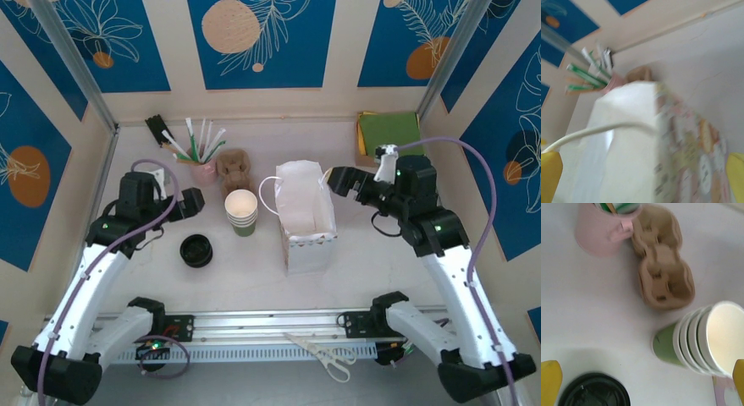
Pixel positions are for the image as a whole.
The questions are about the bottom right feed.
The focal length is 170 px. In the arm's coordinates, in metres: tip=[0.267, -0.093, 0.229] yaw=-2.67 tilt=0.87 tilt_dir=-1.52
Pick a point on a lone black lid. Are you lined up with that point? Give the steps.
Lone black lid: pixel (593, 393)
Spot straight below the gripper: (590, 365)
Gap right in the image: about 0.001 m
Gap up in the image: about -0.037 m
Image right, in the arm's axes = (cos(yaw), sin(yaw)) = (cos(-2.67), sin(-2.67)) = (-0.891, -0.454)
Image up, in the arm's axes = (-sin(yaw), cos(yaw)) = (0.454, -0.891)
Move = gap right * image right + gap up * image up = 0.001 * (-0.891, -0.454) + (-0.037) * (0.454, -0.891) = (-0.018, 0.033) m
New position = tip + move = (0.267, -0.093) + (-0.018, 0.033) = (0.249, -0.060) m
Distance to move = sqrt((-0.018)^2 + 0.033^2) = 0.038 m
Lined up (within 0.02 m)? 0.038 >= 0.02, so no
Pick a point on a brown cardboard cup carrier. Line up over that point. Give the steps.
Brown cardboard cup carrier: pixel (663, 270)
Spot straight below the gripper: (590, 365)
Gap right in the image: about 0.120 m
Gap up in the image: about 0.177 m
Image right, in the arm's axes = (cos(yaw), sin(yaw)) = (cos(-2.67), sin(-2.67)) = (-0.891, -0.454)
Image up, in the arm's axes = (-sin(yaw), cos(yaw)) = (0.454, -0.891)
Move = gap right * image right + gap up * image up = 0.120 * (-0.891, -0.454) + 0.177 * (0.454, -0.891) = (-0.027, -0.212) m
New position = tip + move = (0.267, -0.093) + (-0.027, -0.212) = (0.240, -0.305) m
Distance to move = sqrt((-0.027)^2 + (-0.212)^2) = 0.214 m
Lined up before the move (within 0.02 m)? 0.214 >= 0.02, so no
